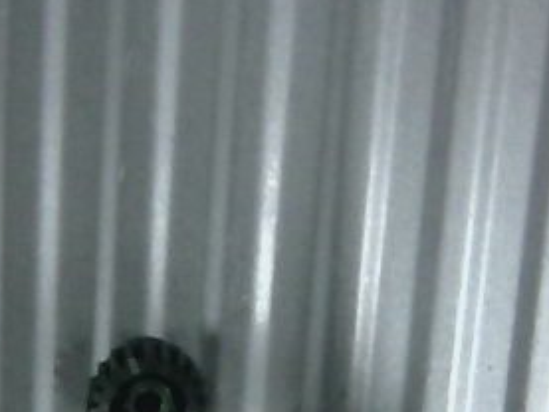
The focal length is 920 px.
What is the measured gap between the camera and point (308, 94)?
17.4cm

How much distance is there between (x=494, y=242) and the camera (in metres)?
0.178

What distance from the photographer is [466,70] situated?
0.176 metres

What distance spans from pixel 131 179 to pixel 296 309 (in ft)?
0.130

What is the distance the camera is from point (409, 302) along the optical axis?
0.177 m

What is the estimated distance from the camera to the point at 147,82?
171 millimetres

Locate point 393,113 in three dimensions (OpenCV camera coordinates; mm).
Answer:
(22, -17, 175)

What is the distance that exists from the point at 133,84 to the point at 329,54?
3.6 centimetres

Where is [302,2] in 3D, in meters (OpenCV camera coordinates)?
(0.005, -0.037, 0.173)

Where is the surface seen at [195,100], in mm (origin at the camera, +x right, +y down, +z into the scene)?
(-15, -19, 172)

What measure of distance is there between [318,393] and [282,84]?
0.059 metres

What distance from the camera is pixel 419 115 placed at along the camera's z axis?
0.577 ft

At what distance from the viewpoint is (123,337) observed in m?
0.173

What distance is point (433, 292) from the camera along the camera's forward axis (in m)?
0.178

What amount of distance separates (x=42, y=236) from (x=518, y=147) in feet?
0.298

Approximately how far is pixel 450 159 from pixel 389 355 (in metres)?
0.039

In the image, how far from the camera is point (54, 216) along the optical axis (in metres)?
0.171

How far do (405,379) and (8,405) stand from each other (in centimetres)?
7.6
